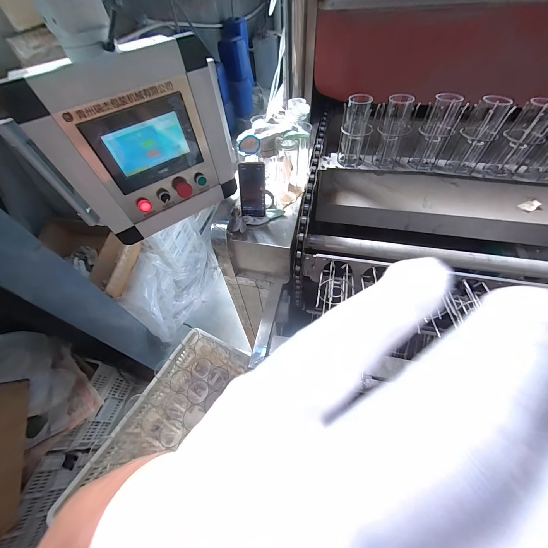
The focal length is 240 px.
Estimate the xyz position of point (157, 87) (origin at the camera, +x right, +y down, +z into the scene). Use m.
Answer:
(-0.230, -0.369, 0.469)

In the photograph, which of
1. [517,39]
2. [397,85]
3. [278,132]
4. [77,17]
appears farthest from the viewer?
[397,85]

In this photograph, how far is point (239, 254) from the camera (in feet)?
2.61

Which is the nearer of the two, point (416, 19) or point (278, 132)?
point (278, 132)

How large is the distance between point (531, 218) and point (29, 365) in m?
2.33

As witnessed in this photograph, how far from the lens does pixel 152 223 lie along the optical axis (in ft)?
2.08

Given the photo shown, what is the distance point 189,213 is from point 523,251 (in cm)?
124.0

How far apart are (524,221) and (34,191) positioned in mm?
2273

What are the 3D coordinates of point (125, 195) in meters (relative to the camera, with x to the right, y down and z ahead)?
(-0.343, -0.181, 0.547)

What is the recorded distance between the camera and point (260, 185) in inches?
27.53

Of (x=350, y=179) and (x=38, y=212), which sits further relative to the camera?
(x=38, y=212)

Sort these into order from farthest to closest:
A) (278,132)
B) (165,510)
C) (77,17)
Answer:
(278,132) → (77,17) → (165,510)

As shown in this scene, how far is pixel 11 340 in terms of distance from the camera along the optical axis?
120.6cm

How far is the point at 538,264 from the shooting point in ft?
2.31

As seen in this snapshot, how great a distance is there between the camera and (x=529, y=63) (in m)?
0.81

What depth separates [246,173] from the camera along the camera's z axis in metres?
0.68

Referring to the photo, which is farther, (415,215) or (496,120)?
(415,215)

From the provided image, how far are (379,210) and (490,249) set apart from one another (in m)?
0.48

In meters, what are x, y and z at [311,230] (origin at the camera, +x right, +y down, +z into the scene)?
(0.166, -0.192, 1.047)

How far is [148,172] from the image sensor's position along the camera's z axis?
0.55 metres

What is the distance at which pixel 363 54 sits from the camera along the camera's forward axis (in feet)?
3.17

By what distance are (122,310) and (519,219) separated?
1719 millimetres

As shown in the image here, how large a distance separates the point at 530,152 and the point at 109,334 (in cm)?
169.1
